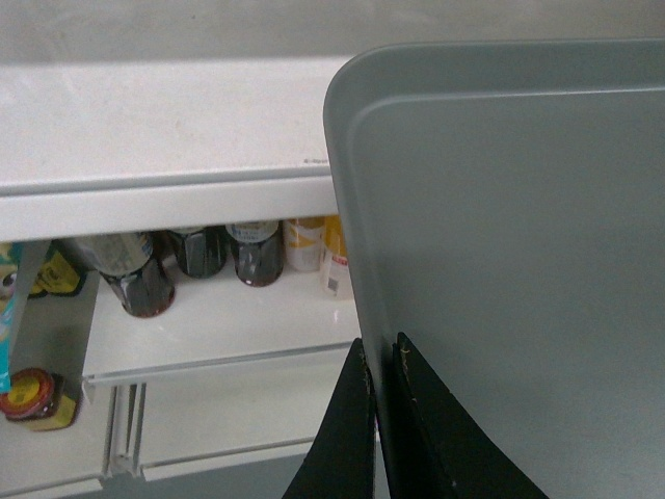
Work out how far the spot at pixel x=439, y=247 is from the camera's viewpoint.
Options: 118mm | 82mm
118mm
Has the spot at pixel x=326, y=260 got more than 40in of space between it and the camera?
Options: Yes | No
No
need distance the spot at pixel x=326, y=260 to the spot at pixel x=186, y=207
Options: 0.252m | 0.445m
0.252m
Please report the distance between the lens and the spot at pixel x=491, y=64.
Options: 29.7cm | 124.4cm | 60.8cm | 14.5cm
14.5cm
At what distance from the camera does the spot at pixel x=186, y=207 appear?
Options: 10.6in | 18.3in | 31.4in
10.6in
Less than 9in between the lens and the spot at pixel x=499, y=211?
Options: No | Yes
Yes
